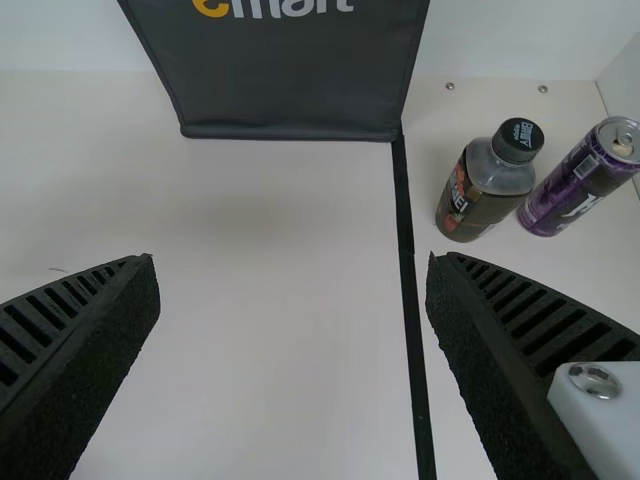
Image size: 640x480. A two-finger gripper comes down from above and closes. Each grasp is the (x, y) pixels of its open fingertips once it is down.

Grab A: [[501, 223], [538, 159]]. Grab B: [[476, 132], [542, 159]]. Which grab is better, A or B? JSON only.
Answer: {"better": "B", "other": "slips"}

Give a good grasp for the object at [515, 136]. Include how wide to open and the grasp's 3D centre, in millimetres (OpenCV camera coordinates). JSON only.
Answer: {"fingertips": [[466, 138], [539, 181]], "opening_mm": 77, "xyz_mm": [171, -75, 368]}

